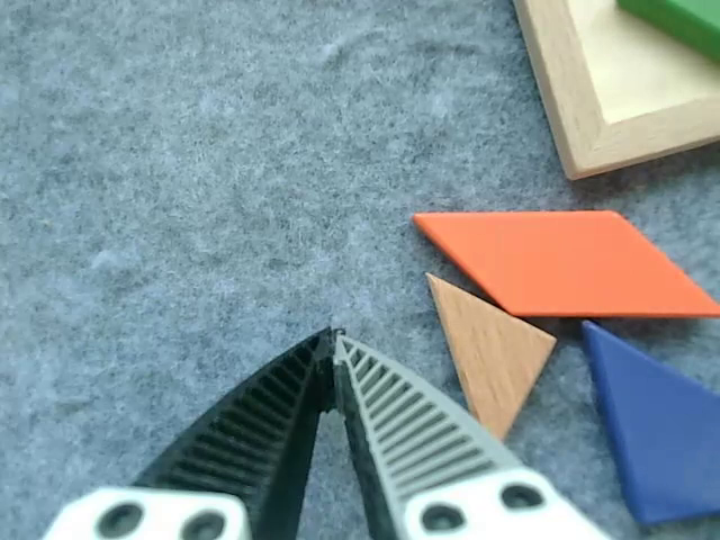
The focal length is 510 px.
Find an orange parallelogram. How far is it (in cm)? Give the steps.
Pixel: (543, 263)
Opposite edges: (566, 315), (567, 212)
Size in the image = √((567 − 566)² + (315 − 212)²) = 103 px
True size ≈ 2.4 cm
Distance = focal length × true size / size in the image = 510 × 2.4 / 103 = 11.9 cm
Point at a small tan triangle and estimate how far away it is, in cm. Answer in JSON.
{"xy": [498, 351], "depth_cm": 12.0}
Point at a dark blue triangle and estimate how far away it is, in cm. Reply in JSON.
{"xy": [660, 416], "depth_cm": 11.4}
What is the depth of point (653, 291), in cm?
11.7
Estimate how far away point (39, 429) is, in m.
0.142
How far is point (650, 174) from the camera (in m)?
0.127
